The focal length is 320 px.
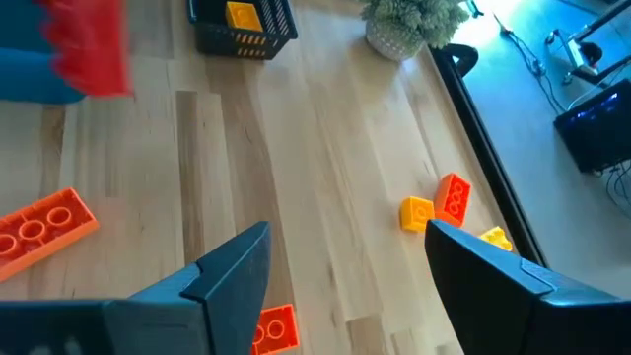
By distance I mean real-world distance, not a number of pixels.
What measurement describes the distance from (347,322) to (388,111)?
27.9cm

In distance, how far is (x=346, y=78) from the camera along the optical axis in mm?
438

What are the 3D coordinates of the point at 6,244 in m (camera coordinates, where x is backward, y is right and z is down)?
(-0.208, -0.207, 0.044)

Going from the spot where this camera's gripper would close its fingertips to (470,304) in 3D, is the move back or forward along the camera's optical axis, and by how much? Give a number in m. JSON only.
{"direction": "back", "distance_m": 0.029}

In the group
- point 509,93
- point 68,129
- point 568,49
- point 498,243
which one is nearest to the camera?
point 68,129

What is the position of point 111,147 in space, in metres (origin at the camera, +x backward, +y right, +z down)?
(-0.276, -0.182, -0.026)

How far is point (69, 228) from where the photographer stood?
22.4cm

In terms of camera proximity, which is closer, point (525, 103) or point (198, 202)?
point (198, 202)

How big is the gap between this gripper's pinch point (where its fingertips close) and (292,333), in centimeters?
17.9

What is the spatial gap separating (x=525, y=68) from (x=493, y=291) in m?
3.200

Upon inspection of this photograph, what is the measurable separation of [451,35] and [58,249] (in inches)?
19.32

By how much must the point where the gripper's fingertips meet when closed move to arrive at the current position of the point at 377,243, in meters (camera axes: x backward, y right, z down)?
(-0.235, 0.049, 0.052)

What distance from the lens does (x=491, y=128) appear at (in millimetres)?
2076

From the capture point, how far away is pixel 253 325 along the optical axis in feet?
0.290

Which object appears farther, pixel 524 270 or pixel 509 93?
pixel 509 93

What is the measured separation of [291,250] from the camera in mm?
302

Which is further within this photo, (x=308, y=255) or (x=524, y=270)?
(x=308, y=255)

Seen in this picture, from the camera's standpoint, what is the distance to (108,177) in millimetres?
264

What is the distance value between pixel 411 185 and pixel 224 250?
1.144ft

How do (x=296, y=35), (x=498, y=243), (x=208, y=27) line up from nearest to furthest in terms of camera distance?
(x=208, y=27) → (x=296, y=35) → (x=498, y=243)

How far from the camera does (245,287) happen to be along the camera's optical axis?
0.080m

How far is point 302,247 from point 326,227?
35mm

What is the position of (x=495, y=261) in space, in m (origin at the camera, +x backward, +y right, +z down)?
(-0.074, 0.040, 0.020)

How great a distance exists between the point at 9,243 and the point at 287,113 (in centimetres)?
26.0

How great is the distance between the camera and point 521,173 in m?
1.998

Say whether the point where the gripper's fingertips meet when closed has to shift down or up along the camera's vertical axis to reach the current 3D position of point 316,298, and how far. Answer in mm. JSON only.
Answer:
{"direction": "down", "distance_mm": 92}

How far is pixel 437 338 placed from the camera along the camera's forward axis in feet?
1.065
